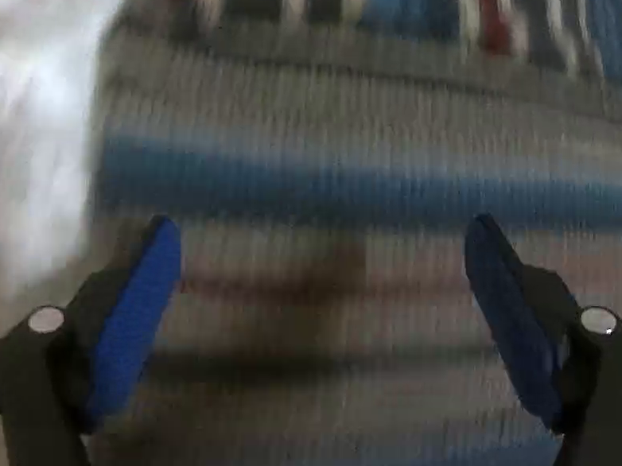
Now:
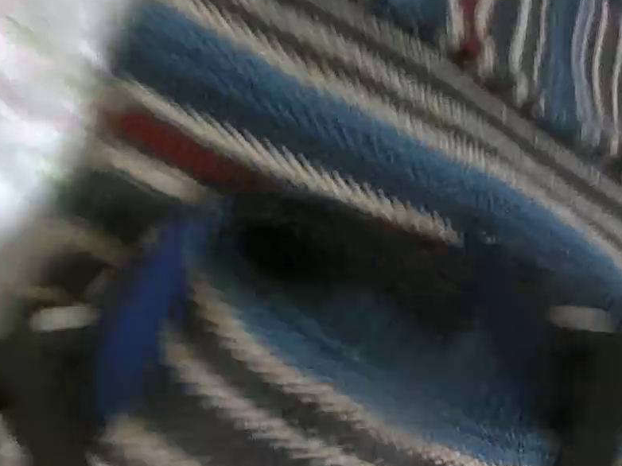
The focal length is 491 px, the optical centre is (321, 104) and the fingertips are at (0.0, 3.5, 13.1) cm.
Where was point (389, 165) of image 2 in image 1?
[435, 208]
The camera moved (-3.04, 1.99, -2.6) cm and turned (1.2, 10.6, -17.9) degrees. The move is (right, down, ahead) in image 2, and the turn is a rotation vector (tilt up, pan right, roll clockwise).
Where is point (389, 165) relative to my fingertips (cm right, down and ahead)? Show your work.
Same point in image 1: (435, 208)
Lens distortion: small
Corrected for the turn = (435, 208) rotated by (-1.2, -10.6, 17.9) degrees = (306, 232)
Shift in x = 306 - 389 = -83 px
Pixels from centre = 306 - 321 = -15 px
Depth = (focal length * move right - pixels from centre * move ahead) / shift = (491 * (-3.04) - (-15) * (-2.6)) / (-83) = (-1492.64 - 39) / (-83) = -1531.64 / (-83) = 18.5 cm
Right of the camera = (x - centre x) * depth / focal length = (389 - 321) * 18.5 / 491 = 2.6 cm
Down from the camera = (y - centre y) * depth / focal length = (165 - 104) * 18.5 / 491 = 2.3 cm
Offset = (right, down, depth) - fingertips = (2.6, 2.3, 18.5) - (0.0, 3.5, 13.1) = (2.6, -1.2, 5.4) cm
If I closed now, would that point be between the fingertips? no
